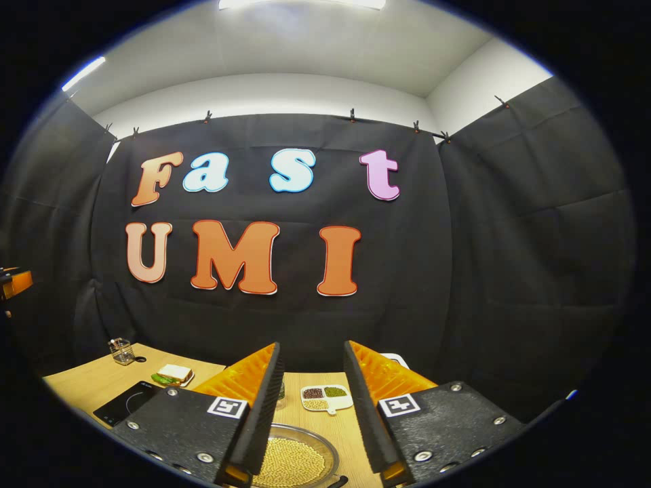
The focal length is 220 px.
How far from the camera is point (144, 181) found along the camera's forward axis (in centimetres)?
77.4

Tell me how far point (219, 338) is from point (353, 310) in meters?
0.58

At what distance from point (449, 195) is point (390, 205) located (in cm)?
34.7

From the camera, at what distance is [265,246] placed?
2.669 feet

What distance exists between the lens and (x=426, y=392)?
63mm

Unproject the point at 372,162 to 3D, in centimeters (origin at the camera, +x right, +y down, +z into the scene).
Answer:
(22.4, -43.1, 93.2)

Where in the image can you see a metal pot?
(291, 461)

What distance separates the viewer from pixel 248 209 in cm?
82.5

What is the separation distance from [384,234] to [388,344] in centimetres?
54.8

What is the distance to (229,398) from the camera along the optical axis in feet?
0.20

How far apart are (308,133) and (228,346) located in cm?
115.5

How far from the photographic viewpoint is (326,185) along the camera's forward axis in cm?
88.6

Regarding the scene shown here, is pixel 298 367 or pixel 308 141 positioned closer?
pixel 298 367

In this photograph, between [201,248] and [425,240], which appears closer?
[201,248]

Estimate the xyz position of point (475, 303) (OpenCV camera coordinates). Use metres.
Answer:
(0.623, 0.271, 0.706)

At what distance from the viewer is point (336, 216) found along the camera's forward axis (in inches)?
34.69

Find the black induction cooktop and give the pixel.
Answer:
(129, 403)

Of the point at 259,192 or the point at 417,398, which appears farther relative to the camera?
the point at 259,192

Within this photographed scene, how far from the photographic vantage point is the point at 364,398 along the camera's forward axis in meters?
0.07
